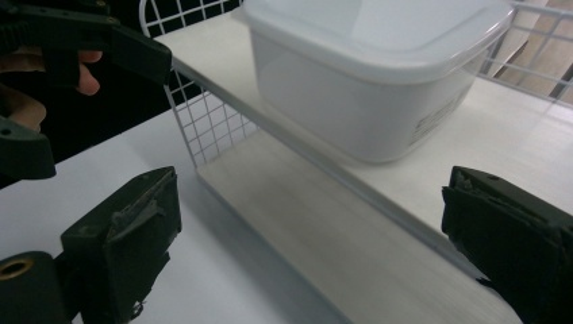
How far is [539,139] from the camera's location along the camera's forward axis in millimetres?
176

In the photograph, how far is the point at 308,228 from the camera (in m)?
0.349

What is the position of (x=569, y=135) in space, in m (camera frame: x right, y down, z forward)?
(0.172, -0.016, 0.178)

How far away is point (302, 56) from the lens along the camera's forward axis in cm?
14.6

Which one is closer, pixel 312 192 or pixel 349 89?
pixel 349 89

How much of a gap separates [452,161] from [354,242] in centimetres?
19.3

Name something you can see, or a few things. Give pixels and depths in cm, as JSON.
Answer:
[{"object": "container", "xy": [372, 74], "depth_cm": 11.8}]

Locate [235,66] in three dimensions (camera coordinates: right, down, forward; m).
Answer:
(-0.042, -0.079, 0.245)

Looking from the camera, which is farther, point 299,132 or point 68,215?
point 68,215

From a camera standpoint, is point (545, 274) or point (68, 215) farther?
point (68, 215)

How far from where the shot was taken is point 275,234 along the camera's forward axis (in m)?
0.346

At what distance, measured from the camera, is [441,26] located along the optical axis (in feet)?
0.500

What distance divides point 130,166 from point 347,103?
1.343 ft

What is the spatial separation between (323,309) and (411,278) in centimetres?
9.7

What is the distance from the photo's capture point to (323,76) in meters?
0.143

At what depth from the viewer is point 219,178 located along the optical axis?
0.408 m

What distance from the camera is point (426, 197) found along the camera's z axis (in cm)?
14.9

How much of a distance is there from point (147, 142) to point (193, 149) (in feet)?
0.274
